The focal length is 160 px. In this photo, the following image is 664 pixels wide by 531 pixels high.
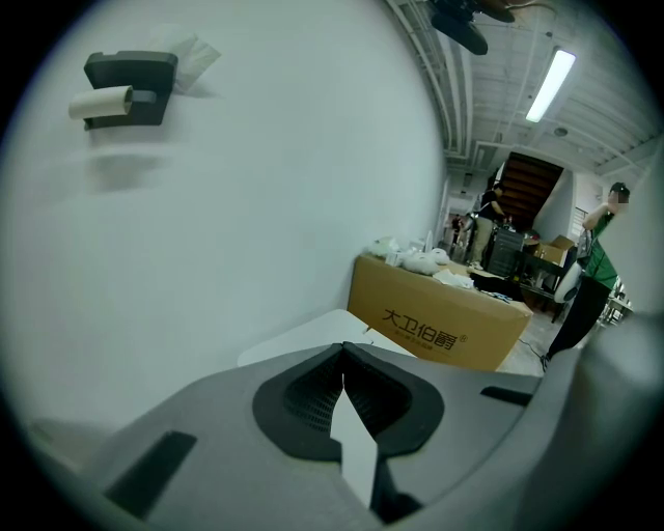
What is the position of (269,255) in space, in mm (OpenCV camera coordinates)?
(-188, -29, 426)

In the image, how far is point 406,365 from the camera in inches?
2.80

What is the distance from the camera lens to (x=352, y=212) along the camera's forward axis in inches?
25.88

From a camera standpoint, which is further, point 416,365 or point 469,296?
point 469,296

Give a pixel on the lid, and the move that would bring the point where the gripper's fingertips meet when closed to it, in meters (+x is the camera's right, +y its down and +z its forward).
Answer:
(312, 337), offset (-0.075, 0.158, 0.324)

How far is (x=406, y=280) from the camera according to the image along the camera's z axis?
62.7 cm

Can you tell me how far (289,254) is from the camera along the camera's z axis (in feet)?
1.58

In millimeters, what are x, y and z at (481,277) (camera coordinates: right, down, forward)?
(803, 64, 677)

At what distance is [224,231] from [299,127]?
0.35m

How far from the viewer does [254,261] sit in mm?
395

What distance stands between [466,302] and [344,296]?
55.7 cm

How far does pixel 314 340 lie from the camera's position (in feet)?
1.40

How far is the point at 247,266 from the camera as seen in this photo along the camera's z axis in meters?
0.38

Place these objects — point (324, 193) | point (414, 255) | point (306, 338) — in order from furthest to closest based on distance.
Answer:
point (414, 255) > point (324, 193) > point (306, 338)

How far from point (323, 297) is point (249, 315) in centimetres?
32.6

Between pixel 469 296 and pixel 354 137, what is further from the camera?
pixel 354 137

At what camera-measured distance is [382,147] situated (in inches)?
27.23

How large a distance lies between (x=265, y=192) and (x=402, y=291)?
626 millimetres
